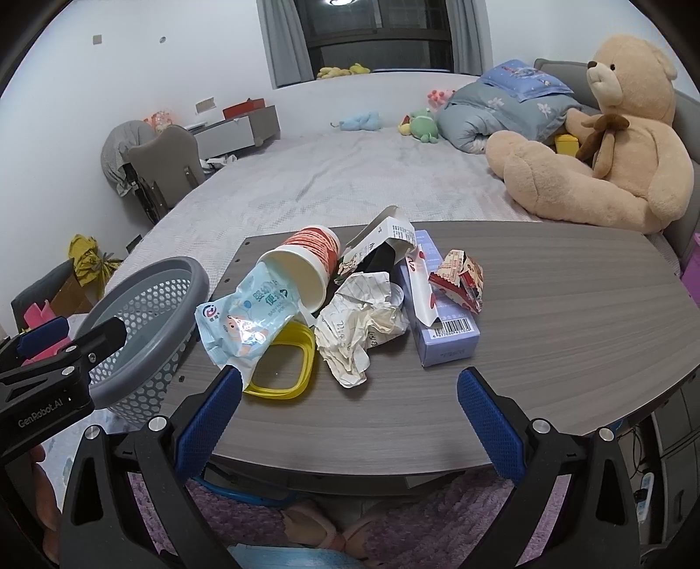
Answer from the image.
Give the depth of the surface at (x=366, y=287) relative to the camera. about 21.3 cm
Is the surface at (x=128, y=347) or is the surface at (x=318, y=367) the farther one from the camera? the surface at (x=128, y=347)
What depth does the camera see the surface at (x=395, y=306) at? about 19.9 cm
